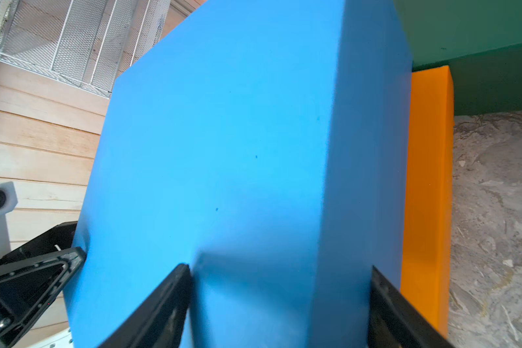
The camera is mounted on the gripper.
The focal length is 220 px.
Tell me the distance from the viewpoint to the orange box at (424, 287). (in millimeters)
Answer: About 134 mm.
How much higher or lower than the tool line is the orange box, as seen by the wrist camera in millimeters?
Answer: Down: 41 mm.
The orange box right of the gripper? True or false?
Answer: True.
